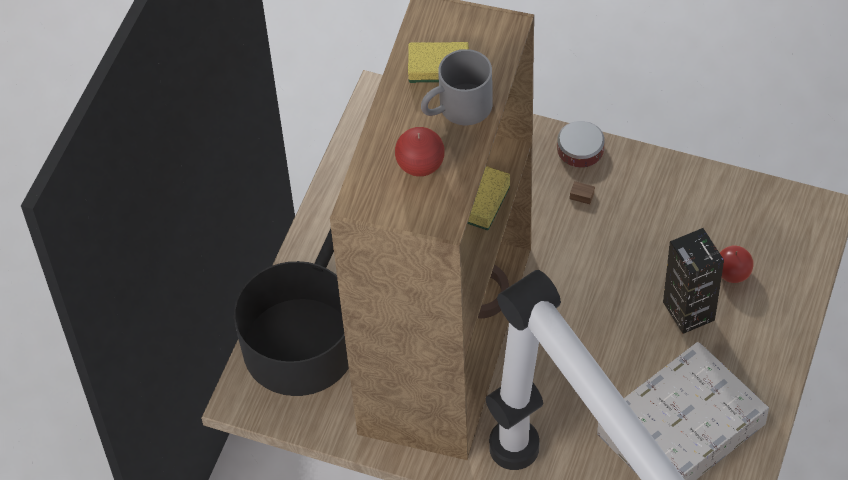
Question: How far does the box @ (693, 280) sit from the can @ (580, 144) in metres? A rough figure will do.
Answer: 0.4 metres.

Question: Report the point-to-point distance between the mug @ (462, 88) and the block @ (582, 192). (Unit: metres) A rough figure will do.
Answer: 0.7 metres.

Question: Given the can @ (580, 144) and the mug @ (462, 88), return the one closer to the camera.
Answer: The mug.

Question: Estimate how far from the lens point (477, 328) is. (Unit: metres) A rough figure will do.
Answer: 3.6 metres.

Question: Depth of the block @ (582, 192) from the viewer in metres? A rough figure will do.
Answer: 3.7 metres.

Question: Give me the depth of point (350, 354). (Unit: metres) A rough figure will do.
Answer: 3.3 metres.

